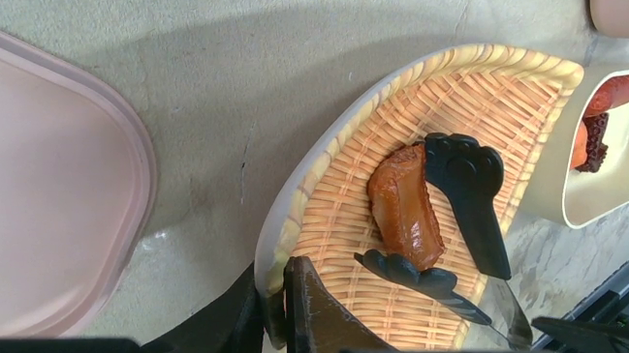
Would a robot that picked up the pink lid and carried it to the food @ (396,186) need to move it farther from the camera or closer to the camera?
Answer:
Farther.
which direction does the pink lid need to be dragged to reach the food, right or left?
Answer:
Right.
